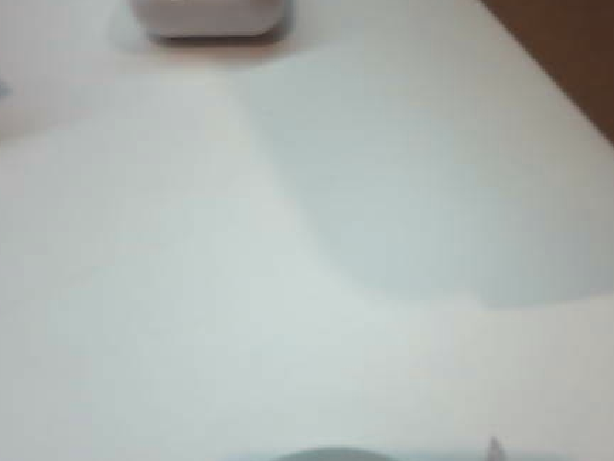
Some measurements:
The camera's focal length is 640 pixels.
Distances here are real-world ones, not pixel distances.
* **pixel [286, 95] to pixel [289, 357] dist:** 7.9 cm
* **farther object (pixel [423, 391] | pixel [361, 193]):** pixel [361, 193]
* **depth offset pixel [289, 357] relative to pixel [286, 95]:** -5.1 cm
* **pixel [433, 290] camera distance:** 13.4 cm
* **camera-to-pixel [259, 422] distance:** 11.8 cm
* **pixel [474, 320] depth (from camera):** 12.9 cm
